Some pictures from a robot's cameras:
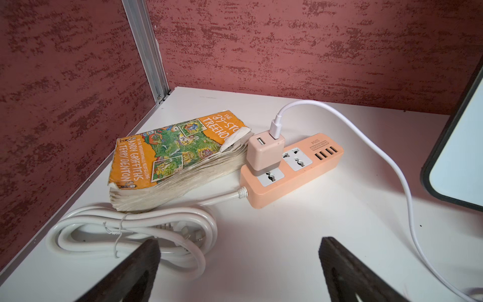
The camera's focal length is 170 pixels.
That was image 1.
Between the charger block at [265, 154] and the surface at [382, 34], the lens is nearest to the charger block at [265, 154].
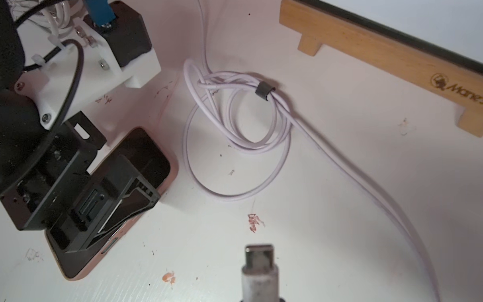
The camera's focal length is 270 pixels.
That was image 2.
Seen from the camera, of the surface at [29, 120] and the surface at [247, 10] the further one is the surface at [247, 10].
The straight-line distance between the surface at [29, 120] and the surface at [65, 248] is 8.2 cm.
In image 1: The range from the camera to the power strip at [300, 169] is 22.9 cm.
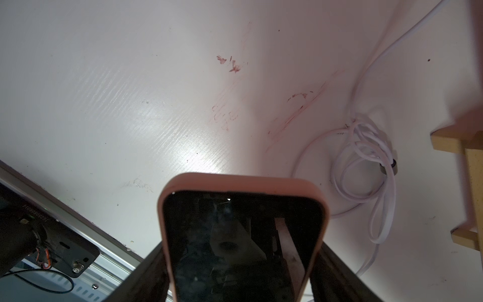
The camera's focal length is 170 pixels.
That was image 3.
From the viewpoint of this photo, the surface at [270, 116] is 19.0 cm away.
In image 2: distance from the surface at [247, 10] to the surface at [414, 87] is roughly 19.5 cm
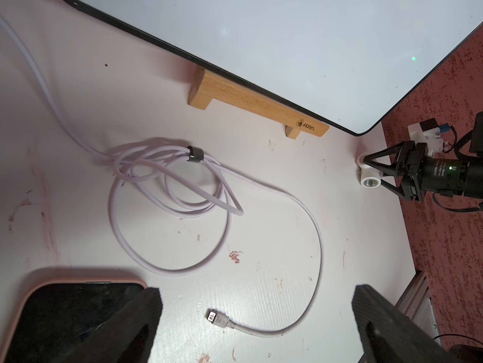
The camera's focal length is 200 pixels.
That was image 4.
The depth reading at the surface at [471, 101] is 46.6 cm.
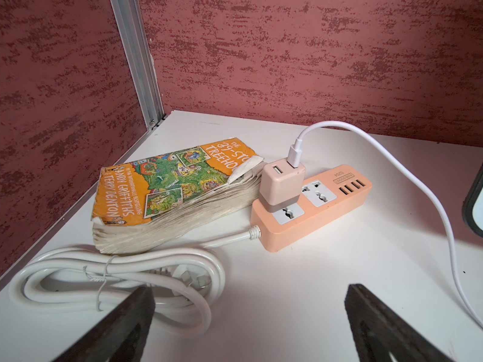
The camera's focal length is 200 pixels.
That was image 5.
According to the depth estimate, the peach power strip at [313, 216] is 21.9 cm from the camera.
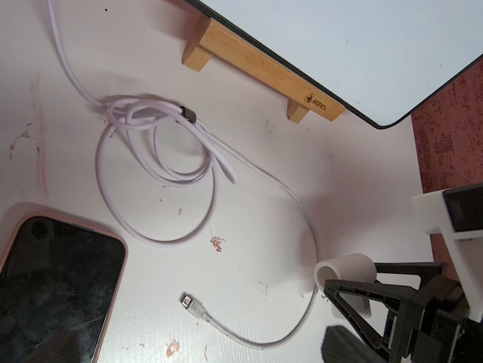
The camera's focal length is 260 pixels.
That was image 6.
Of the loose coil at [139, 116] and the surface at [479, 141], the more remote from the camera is the surface at [479, 141].
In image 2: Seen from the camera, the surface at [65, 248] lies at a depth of 18.8 cm.
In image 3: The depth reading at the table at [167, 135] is 19.9 cm.
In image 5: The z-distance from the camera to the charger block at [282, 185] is 19.5 cm.
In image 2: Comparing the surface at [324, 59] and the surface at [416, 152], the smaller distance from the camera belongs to the surface at [416, 152].
